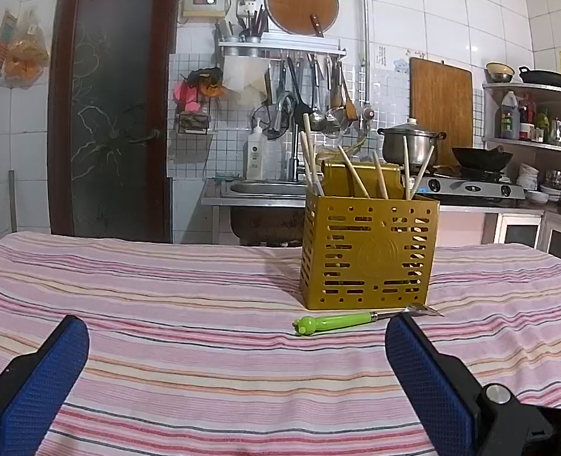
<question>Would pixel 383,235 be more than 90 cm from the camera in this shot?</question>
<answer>No.</answer>
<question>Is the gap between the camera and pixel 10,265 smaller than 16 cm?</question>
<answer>No.</answer>
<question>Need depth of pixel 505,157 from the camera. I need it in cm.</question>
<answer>142.1 cm, roughly.</answer>
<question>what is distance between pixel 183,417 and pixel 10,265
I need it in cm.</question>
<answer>The distance is about 36.3 cm.</answer>
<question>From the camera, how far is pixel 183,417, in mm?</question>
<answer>215 mm or so.</answer>
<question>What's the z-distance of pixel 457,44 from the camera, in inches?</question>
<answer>Roughly 67.1 in from the viewpoint.</answer>
